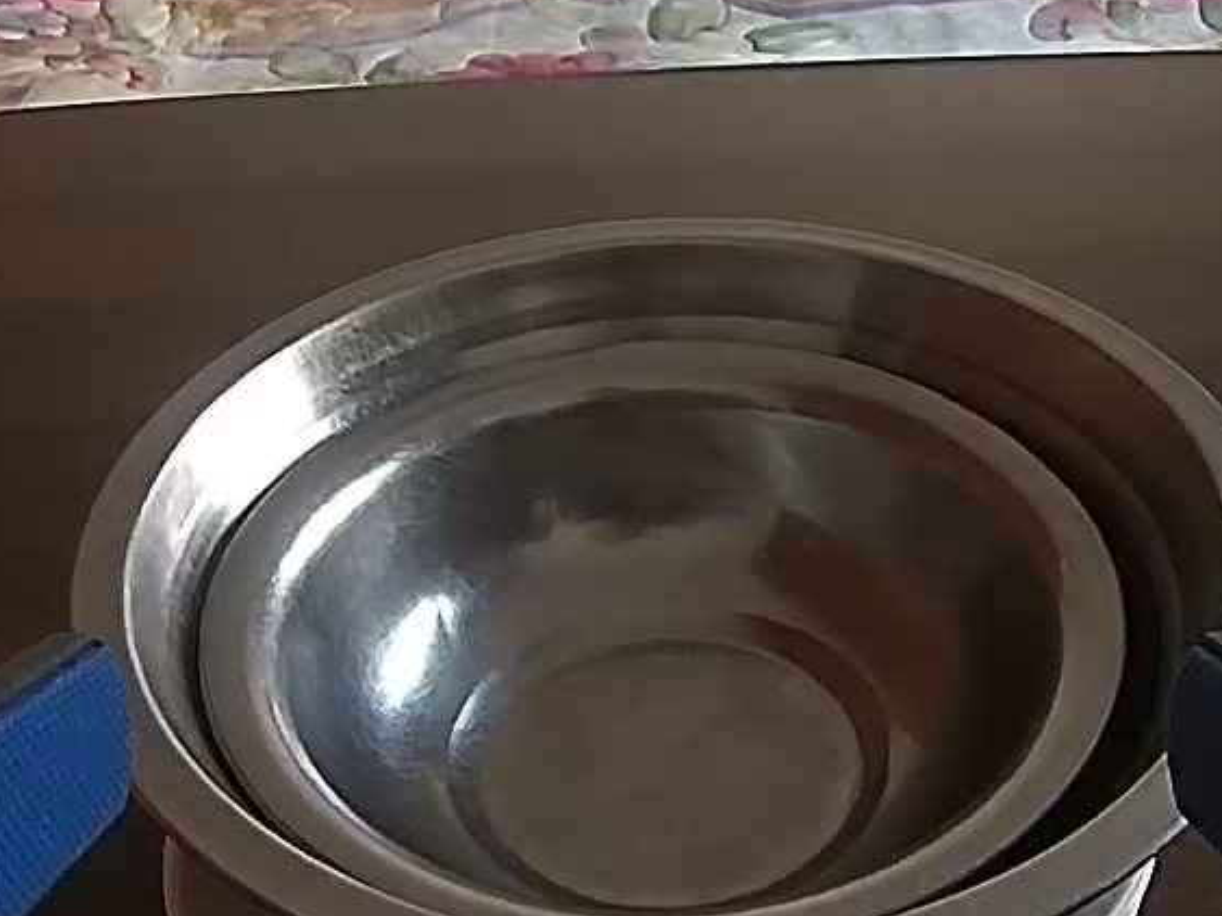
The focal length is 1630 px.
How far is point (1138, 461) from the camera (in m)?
0.25
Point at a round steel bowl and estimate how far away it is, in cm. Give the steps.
Position in the image: (652, 634)
Edge pixels: (194, 640), (1123, 640)
Span in the image = 1123 - 194 = 929 px
Actual span: about 13.6 cm
Depth = focal length * actual span / span in the image = 1630 * 13.6 / 929 = 23.9 cm
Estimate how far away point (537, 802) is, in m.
0.24
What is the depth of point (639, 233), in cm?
30.2
